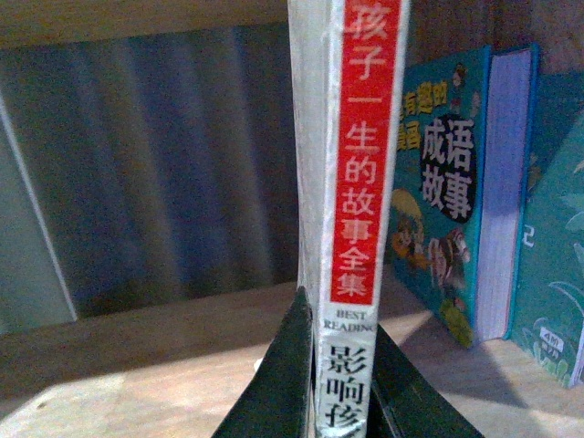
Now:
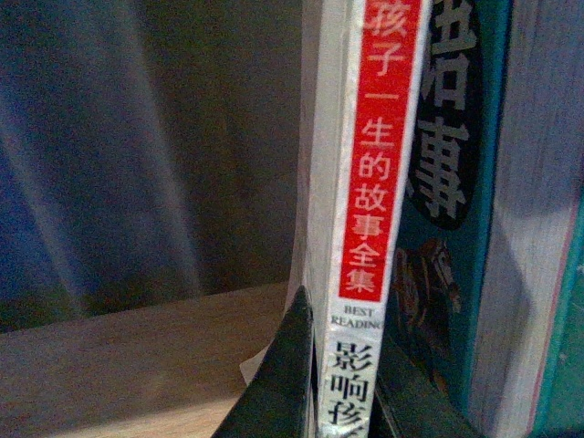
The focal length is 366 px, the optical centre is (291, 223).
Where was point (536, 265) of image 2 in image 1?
[502, 238]
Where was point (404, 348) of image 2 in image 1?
[437, 294]
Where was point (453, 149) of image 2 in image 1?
[464, 187]
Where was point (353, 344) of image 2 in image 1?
moved
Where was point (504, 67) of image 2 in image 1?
[484, 156]
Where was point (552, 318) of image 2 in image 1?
[512, 264]
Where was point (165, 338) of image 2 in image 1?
[272, 307]
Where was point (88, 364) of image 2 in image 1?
[225, 322]
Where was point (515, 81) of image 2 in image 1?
[488, 161]
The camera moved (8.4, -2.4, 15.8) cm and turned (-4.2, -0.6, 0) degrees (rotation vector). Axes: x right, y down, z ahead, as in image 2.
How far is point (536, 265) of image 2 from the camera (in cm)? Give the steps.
Same point in image 1: (502, 238)
Lens distortion: small
Corrected for the turn = (502, 238) rotated by (4.2, 0.6, 0) degrees = (507, 211)
Disparity in y = 211 - 265 = -54 px
Pixels from centre = 211 - 223 = -12 px
Depth = (focal length · move down - pixels from centre · move ahead) / disparity = (366 · (-2.4) - (-12) · 15.8) / (-54) = (-878.4 - (-189.6)) / (-54) = -688.8 / (-54) = 12.8 cm
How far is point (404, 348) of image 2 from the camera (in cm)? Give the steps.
Same point in image 1: (437, 294)
Lens distortion: small
Corrected for the turn = (437, 294) rotated by (4.2, 0.6, 0) degrees = (440, 267)
Disparity in y = 267 - 348 = -81 px
Pixels from centre = 267 - 223 = 44 px
Depth = (focal length · move down - pixels from centre · move ahead) / disparity = (366 · (-2.4) - 44 · 15.8) / (-81) = (-878.4 - 695.2) / (-81) = -1573.6 / (-81) = 19.4 cm
